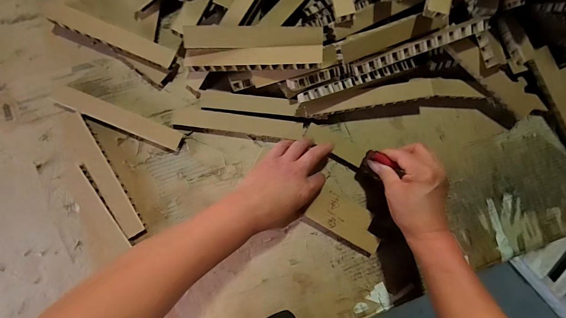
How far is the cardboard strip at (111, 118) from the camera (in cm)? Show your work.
Endpoints: (54, 90), (180, 143)
Actual size: about 21.1 cm
Size in pixels = sqrt((180 - 54)^2 + (143 - 90)^2) = 137 px
Focal length: about 300 px
Depth = focal length * actual size / size in pixels = 300 * 21.1 / 137 = 46.2 cm
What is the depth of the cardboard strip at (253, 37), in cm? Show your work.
Endpoints: (183, 36), (323, 36)
Actual size: about 21.1 cm
Size in pixels = 323 - 183 = 140 px
Depth = focal length * actual size / size in pixels = 300 * 21.1 / 140 = 45.2 cm
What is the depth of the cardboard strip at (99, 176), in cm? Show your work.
Endpoints: (65, 114), (135, 237)
Actual size: about 21.6 cm
Size in pixels = sqrt((135 - 65)^2 + (237 - 114)^2) = 142 px
Depth = focal length * actual size / size in pixels = 300 * 21.6 / 142 = 45.6 cm
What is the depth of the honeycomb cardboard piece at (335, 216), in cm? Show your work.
Endpoints: (309, 205), (378, 245)
Actual size: about 12.4 cm
Size in pixels = sqrt((378 - 309)^2 + (245 - 205)^2) = 80 px
Depth = focal length * actual size / size in pixels = 300 * 12.4 / 80 = 46.5 cm
